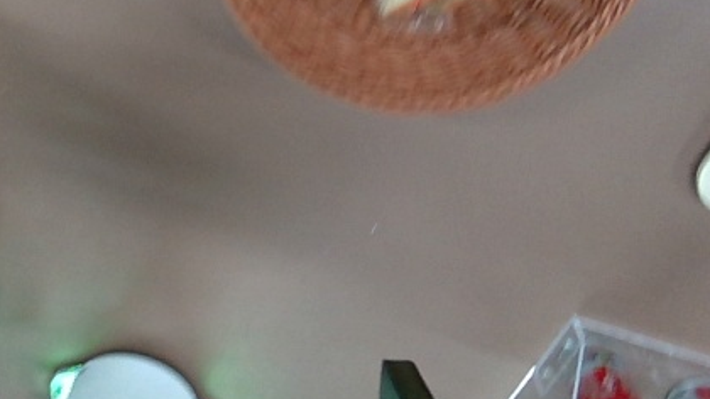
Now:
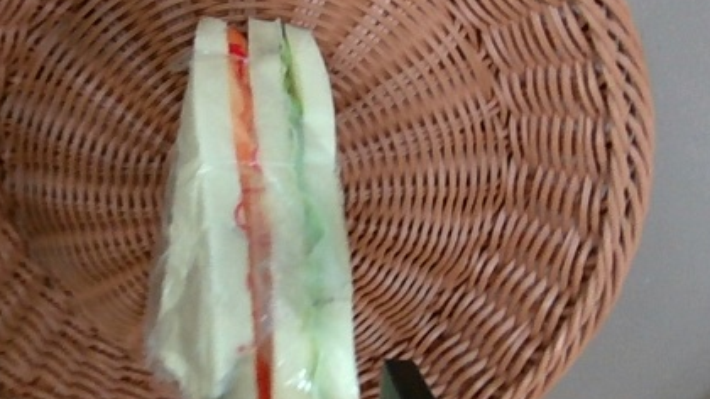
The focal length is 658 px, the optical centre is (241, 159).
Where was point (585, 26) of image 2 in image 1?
out of view
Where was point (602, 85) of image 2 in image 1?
out of view
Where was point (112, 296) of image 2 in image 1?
out of view
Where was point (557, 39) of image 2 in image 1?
out of view
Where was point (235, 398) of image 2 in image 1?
out of view
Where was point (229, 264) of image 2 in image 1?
out of view
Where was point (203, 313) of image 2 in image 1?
out of view
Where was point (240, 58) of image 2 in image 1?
out of view
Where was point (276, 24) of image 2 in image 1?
out of view
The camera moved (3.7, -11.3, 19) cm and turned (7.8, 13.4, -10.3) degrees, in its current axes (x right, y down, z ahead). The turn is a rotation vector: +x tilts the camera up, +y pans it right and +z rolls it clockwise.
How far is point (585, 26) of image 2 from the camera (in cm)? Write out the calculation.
Match in image 1: out of view, so can't triangulate
Depth ≈ 22.5 cm
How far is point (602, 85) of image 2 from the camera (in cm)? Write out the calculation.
Match in image 1: out of view, so can't triangulate
Depth ≈ 23.1 cm
